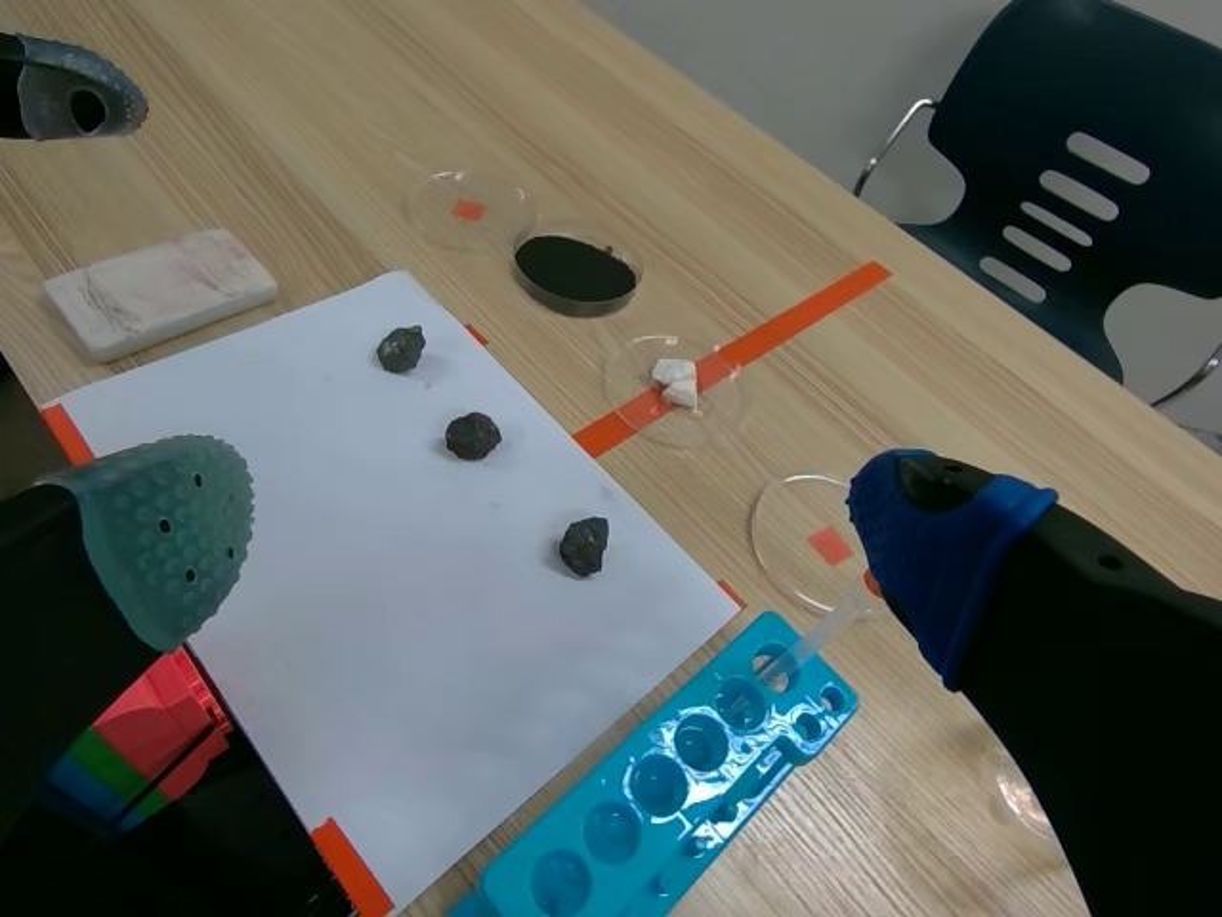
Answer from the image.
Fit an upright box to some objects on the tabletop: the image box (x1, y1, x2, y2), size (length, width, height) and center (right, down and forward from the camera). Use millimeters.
white paper sheet: [61, 273, 737, 907], [294, 205, 17], [-108, 23, 370] mm

